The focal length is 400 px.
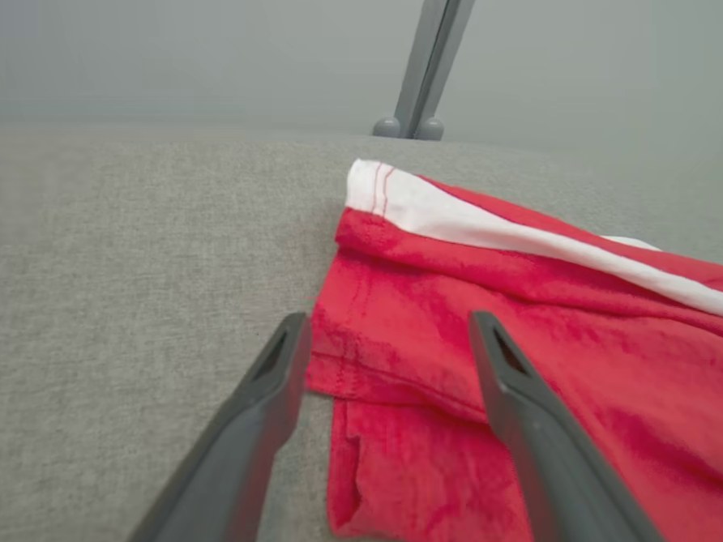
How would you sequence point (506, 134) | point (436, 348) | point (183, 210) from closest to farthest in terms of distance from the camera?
point (436, 348) → point (183, 210) → point (506, 134)

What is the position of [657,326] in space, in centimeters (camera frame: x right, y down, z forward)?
(12.8, 2.4, 15.7)

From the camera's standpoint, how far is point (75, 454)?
0.370 feet

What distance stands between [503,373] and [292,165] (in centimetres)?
18.4

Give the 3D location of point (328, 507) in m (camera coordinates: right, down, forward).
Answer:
(-0.010, 0.069, 0.112)

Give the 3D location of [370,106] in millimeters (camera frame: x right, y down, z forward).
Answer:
(13, -231, 570)

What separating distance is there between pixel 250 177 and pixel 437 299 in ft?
0.39

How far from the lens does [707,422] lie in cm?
12.3

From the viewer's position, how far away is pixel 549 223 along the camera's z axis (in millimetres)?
178

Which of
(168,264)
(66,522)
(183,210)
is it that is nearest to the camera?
(66,522)

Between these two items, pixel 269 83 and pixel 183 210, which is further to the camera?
pixel 269 83

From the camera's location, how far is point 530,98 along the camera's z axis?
62.1 centimetres

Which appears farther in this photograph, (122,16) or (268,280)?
(122,16)

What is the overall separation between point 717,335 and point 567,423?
0.15 meters

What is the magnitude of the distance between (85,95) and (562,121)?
68.8 cm

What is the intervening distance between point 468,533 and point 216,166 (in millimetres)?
200

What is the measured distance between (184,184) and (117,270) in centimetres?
6.0

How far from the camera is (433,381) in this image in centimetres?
12.7

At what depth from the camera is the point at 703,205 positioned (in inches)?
12.66

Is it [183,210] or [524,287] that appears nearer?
[524,287]

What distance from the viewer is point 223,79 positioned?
1.643ft

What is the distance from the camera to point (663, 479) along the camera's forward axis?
0.399ft

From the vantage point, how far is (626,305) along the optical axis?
0.531 ft
